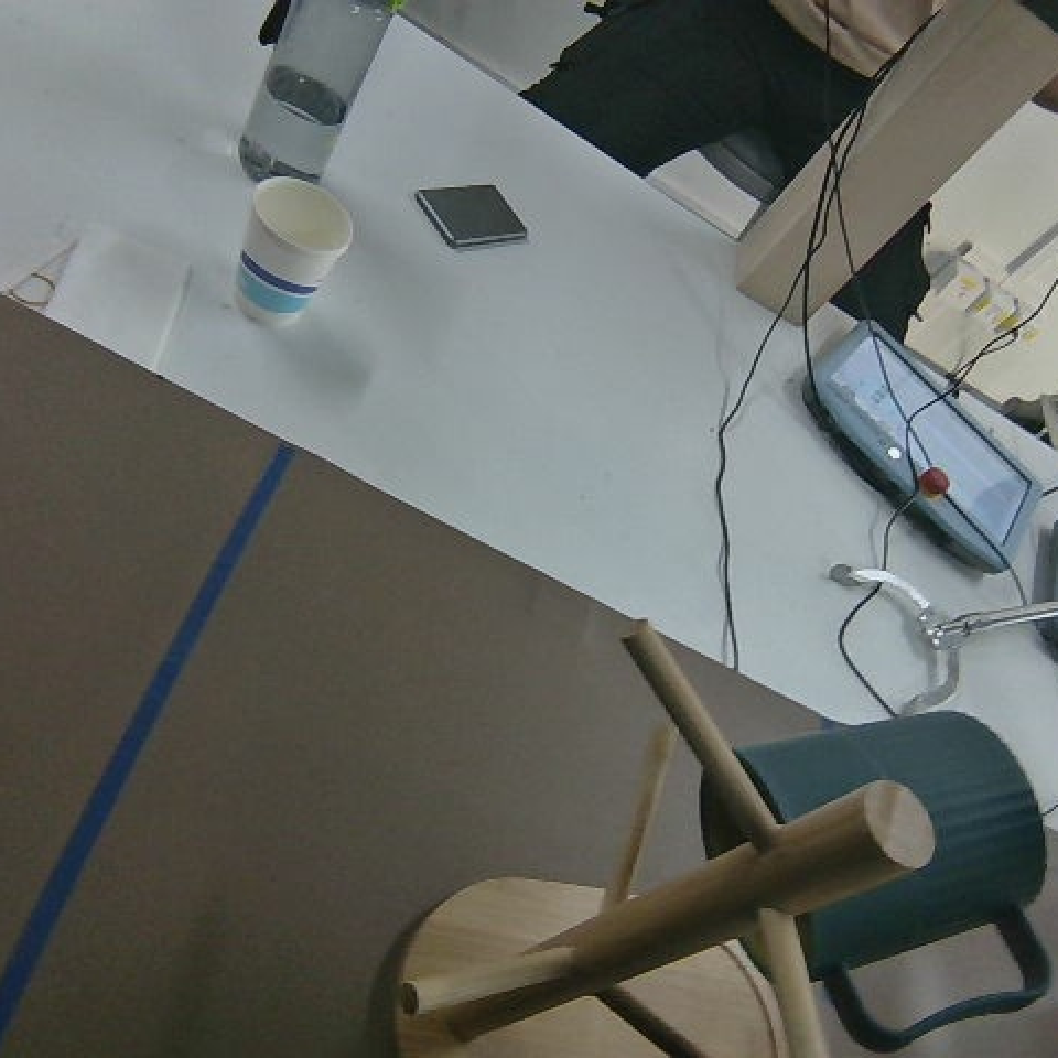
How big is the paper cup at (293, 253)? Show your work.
Actual span ≈ 10.8 cm
Endpoints: (278, 325), (310, 181)
Span in the image = √((310 − 278)² + (325 − 181)²) = 148 px
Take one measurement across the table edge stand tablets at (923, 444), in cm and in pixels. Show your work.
Actual span ≈ 30.6 cm
Endpoints: (819, 356), (1023, 530)
Span in the image = √((1023 − 819)² + (530 − 356)²) = 268 px
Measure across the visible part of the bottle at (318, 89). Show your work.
Actual span ≈ 6.9 cm
Endpoints: (265, 71), (354, 102)
Span in the image = √((354 − 265)² + (102 − 71)²) = 94 px
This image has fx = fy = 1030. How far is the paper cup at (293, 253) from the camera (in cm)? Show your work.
Depth = focal length × actual span ÷ span in the image = 1030 × 10.8 ÷ 148 = 75.2 cm
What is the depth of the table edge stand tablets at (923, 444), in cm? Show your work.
Depth = focal length × actual span ÷ span in the image = 1030 × 30.6 ÷ 268 = 117.6 cm
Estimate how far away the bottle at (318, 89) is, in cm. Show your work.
Depth = focal length × actual span ÷ span in the image = 1030 × 6.9 ÷ 94 = 75.6 cm
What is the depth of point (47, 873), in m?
0.420
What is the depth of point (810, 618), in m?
0.932
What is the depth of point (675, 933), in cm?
33.2
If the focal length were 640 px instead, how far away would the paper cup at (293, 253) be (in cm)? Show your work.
Depth = focal length × actual span ÷ span in the image = 640 × 10.8 ÷ 148 = 46.7 cm
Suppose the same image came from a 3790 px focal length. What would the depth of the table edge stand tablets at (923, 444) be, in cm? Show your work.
Depth = focal length × actual span ÷ span in the image = 3790 × 30.6 ÷ 268 = 432.7 cm
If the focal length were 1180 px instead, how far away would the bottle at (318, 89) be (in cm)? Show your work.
Depth = focal length × actual span ÷ span in the image = 1180 × 6.9 ÷ 94 = 86.6 cm
